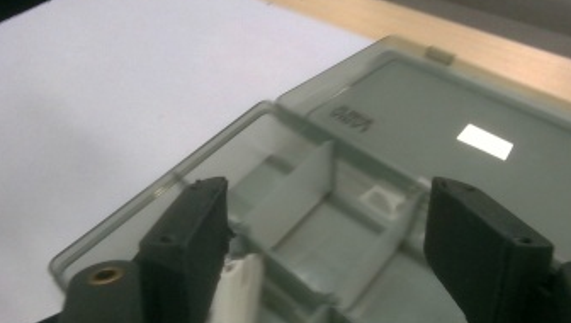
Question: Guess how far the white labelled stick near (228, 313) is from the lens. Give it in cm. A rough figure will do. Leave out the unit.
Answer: 14

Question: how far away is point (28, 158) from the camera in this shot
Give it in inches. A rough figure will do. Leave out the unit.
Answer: 10

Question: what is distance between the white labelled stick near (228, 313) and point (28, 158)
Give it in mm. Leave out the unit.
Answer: 195

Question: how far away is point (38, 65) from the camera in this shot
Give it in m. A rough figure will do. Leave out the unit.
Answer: 0.32

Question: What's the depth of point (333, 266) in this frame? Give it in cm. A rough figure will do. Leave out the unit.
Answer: 19

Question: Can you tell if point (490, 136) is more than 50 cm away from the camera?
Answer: No

